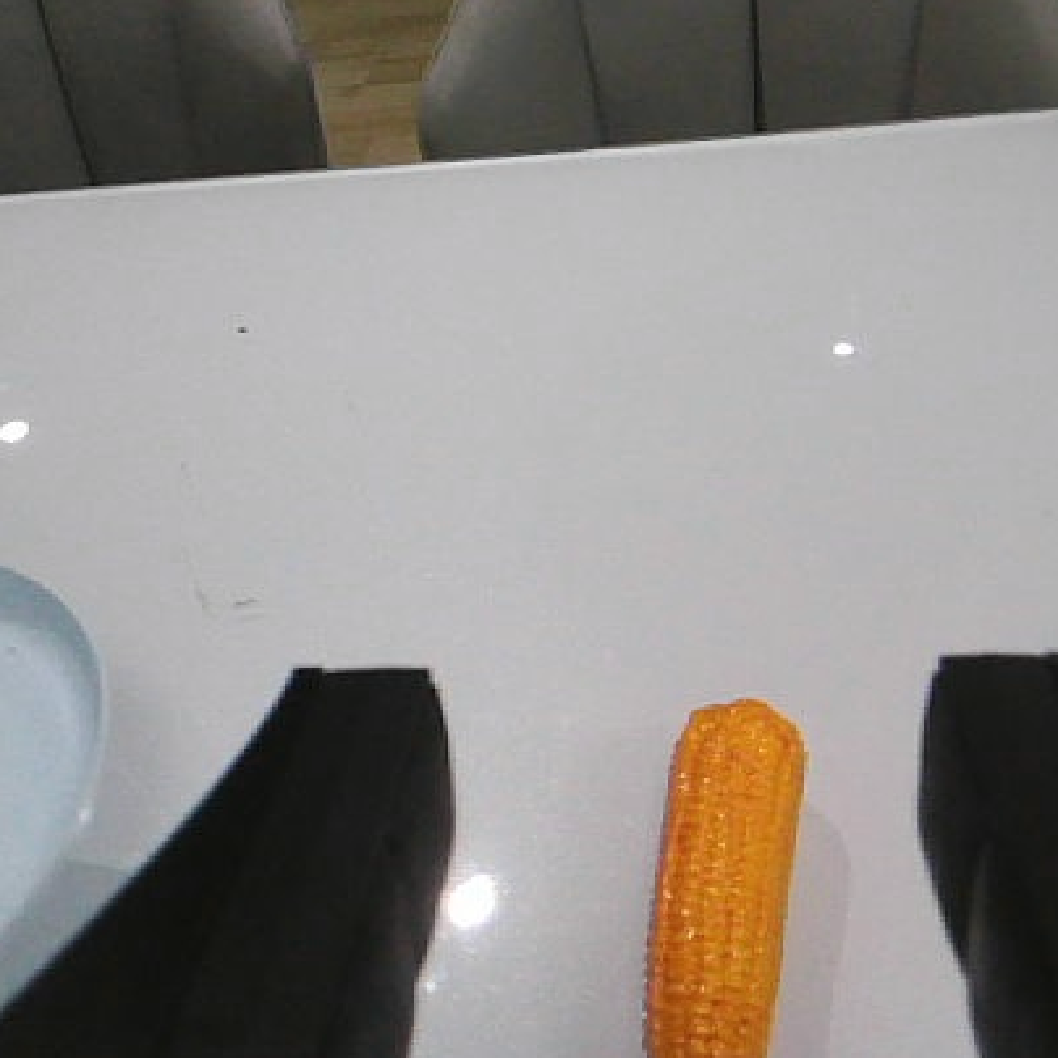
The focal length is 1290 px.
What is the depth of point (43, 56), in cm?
115.8
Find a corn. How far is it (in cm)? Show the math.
Pixel: (724, 881)
Endpoints: (658, 876), (788, 892)
Apparent size = sqrt((788 - 658)^2 + (892 - 876)^2) = 131 px
Actual size ≈ 4.1 cm
Distance = focal length * actual size / apparent size = 1290 * 4.1 / 131 = 40.4 cm
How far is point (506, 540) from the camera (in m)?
0.58
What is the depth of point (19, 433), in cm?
68.2
